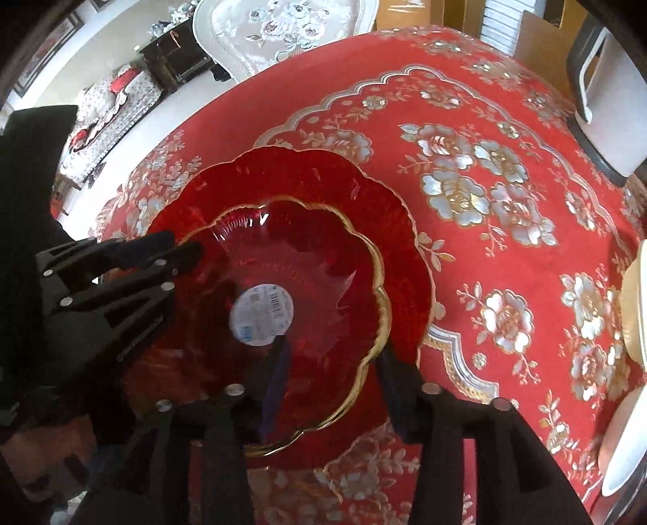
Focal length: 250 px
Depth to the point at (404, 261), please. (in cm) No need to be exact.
12 centimeters
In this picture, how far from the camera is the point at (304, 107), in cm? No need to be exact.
23 centimeters
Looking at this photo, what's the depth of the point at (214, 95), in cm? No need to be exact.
160 centimeters
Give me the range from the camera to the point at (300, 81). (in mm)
253 millimeters
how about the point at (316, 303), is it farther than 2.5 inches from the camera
yes
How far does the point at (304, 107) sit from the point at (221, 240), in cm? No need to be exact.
18 centimeters
